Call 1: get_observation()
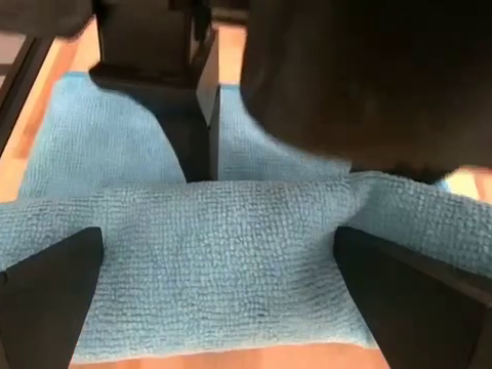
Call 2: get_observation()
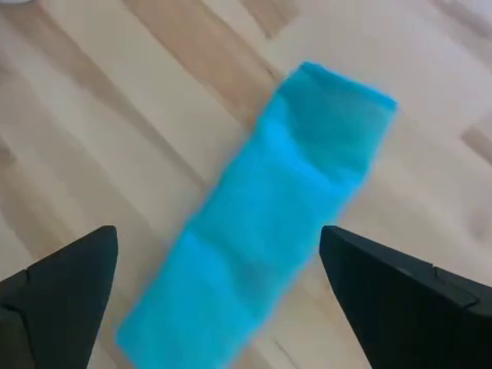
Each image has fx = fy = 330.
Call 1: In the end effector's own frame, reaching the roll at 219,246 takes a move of 0.004 m left, 0.003 m down and 0.002 m forward.
